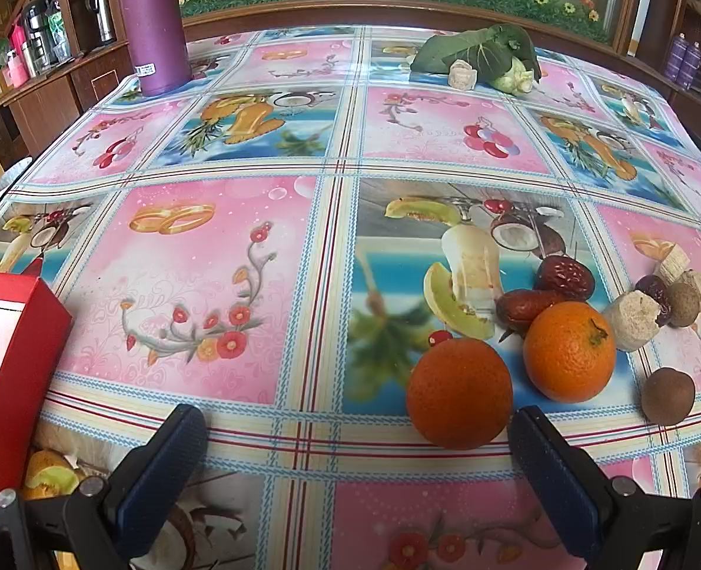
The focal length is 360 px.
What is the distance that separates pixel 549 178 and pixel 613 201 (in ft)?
0.159

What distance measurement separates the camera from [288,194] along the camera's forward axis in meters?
0.182

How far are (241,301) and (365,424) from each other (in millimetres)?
69

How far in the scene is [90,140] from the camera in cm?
25.8

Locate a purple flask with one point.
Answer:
[151, 6]

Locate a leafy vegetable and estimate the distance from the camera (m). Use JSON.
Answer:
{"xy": [481, 56], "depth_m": 0.280}

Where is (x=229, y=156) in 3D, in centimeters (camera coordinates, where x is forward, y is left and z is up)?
(21.0, 7.6, 8.1)

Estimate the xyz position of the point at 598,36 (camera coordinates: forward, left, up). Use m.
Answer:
(0.832, -0.868, 0.906)

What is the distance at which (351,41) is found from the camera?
363 mm

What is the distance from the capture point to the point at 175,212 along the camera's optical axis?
17.8 centimetres

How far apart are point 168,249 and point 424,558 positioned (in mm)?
166

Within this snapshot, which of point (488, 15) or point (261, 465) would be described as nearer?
point (261, 465)

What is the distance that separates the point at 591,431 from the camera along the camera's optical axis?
0.334 ft

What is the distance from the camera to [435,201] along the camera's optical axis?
17.7 cm

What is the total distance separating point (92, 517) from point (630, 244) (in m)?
0.253

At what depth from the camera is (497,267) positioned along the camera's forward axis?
150 mm

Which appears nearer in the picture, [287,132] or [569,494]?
[569,494]

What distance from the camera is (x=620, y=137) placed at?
26.2 cm

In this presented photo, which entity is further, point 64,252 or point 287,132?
point 287,132

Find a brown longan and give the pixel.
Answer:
(667, 395)
